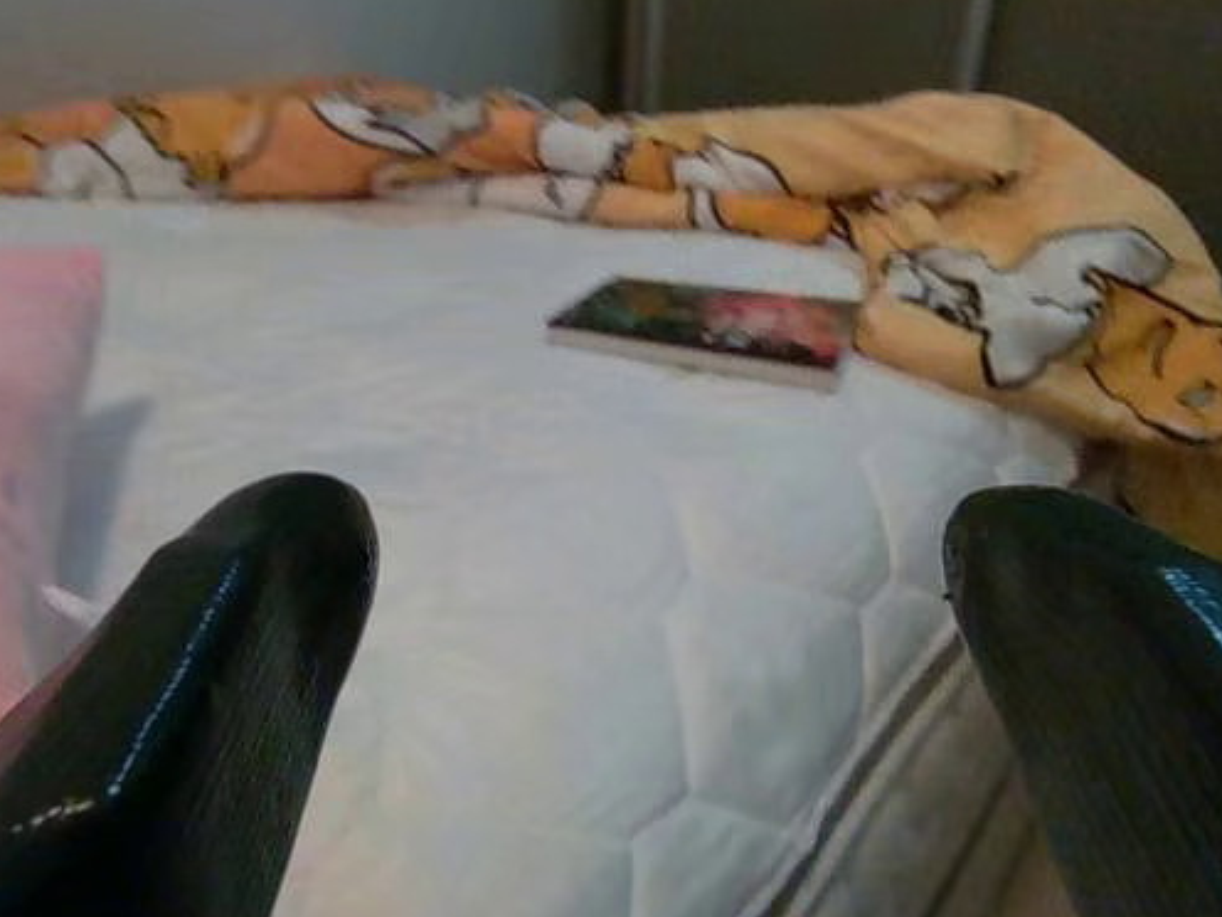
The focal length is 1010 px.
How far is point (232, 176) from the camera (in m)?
1.029
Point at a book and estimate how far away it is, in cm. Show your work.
Position in the image: (718, 329)
Opposite edges: (570, 306), (845, 347)
Size in pixels = √((845 − 570)² + (347 − 306)²) = 278 px
Real size ≈ 20.2 cm
Distance from the camera = focal length × real size / size in pixels = 1010 × 20.2 / 278 = 73.4 cm
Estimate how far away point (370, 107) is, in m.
1.014
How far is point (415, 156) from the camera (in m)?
1.002
